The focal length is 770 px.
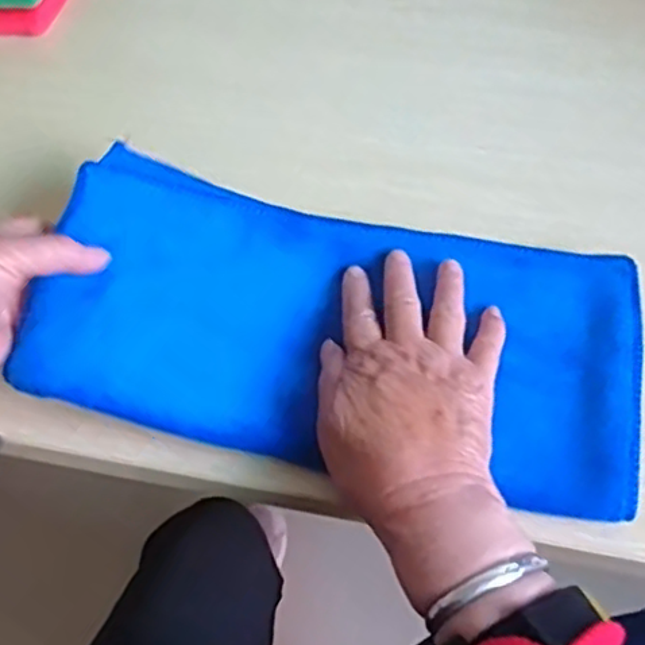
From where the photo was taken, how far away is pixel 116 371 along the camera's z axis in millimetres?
411

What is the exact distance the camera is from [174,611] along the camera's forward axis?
59.3 centimetres

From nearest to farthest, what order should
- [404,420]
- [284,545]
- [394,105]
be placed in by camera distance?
[404,420], [394,105], [284,545]

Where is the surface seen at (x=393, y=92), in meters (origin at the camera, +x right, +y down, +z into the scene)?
(0.055, -0.178, 0.596)

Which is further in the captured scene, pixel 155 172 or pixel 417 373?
pixel 155 172

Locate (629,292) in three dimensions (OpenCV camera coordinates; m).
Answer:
(0.179, -0.018, 0.450)

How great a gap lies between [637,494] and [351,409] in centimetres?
15.0

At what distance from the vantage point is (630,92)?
22.43 inches

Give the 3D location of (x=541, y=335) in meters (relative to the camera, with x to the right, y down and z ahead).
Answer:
(0.124, 0.007, 0.437)

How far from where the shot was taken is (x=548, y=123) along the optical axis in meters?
0.560

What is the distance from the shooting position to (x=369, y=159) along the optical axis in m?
0.557

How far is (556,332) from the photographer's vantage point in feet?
1.436

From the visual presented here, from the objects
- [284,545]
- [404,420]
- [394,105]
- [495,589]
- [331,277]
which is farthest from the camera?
[284,545]

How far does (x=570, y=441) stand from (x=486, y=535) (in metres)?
0.097

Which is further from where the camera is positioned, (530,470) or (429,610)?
(530,470)

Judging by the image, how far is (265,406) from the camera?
42.2 centimetres

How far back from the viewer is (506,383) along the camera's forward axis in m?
0.421

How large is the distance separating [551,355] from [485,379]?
5.2 cm

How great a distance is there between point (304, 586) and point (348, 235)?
0.802 m

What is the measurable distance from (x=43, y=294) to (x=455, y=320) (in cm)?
22.4

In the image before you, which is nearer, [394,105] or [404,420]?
[404,420]

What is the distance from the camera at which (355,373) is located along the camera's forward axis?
0.402m

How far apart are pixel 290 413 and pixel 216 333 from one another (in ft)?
0.206
